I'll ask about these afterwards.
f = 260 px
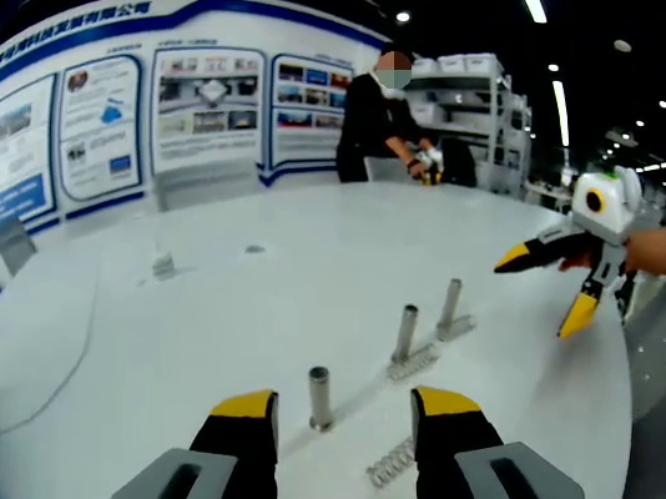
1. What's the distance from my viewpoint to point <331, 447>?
14.1cm.
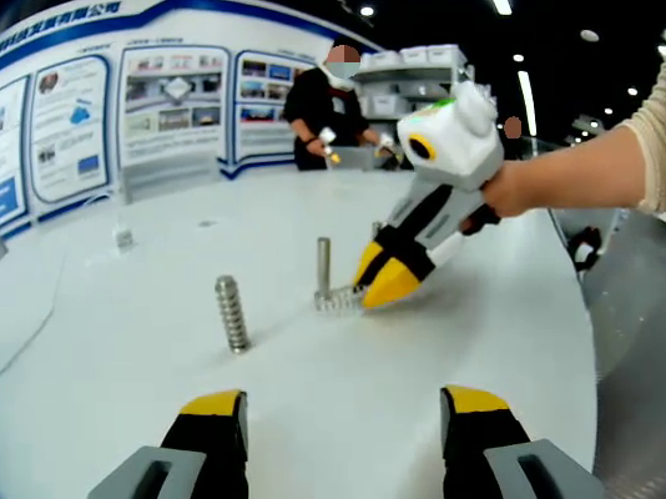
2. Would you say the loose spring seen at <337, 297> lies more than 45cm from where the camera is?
Nope.
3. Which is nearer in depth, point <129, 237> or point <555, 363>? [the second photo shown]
Point <555, 363>.
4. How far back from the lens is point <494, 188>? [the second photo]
18.9cm.
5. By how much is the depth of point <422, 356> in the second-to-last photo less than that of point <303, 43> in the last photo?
192.6cm.
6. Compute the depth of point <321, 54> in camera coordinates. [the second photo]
235.0cm.
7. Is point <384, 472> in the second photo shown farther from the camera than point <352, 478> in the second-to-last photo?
Nope.
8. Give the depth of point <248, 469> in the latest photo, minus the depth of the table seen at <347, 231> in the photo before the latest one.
-47.2cm.
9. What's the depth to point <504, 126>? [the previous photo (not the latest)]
210.2cm.
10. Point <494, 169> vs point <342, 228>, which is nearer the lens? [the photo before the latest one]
Point <342, 228>.
